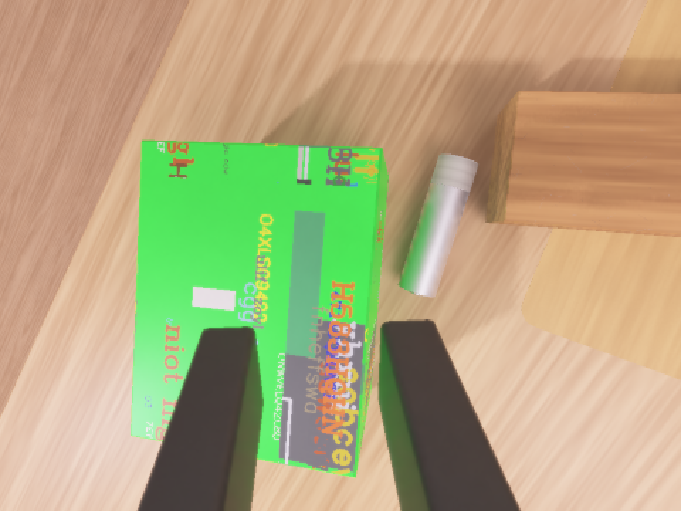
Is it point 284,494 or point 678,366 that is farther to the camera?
point 284,494

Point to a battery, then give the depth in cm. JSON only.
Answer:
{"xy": [437, 224], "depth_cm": 19.9}

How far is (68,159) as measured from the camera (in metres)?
1.13

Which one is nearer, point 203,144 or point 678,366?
point 203,144

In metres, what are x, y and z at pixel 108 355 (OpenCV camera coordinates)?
(-0.138, 0.059, 0.246)

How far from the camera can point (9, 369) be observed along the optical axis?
3.922 feet

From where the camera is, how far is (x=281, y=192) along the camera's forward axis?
142 mm

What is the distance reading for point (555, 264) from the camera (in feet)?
0.69

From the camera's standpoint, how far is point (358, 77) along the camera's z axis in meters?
0.22

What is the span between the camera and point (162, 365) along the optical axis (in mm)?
152

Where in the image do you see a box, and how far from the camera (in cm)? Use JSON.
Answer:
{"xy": [268, 276], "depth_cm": 14.5}

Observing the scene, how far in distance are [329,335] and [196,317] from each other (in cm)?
4.8

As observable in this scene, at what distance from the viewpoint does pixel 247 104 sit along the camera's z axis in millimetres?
226

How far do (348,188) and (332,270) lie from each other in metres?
0.03

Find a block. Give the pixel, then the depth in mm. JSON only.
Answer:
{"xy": [630, 163], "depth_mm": 169}

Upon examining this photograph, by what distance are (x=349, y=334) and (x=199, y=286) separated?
55 mm

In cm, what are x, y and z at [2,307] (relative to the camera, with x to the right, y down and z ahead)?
(-98.8, 15.1, 118.6)

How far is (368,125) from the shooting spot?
218 mm

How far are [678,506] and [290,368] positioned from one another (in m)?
0.20

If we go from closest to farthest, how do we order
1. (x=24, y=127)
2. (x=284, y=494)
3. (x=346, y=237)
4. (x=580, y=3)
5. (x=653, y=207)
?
1. (x=346, y=237)
2. (x=653, y=207)
3. (x=580, y=3)
4. (x=284, y=494)
5. (x=24, y=127)
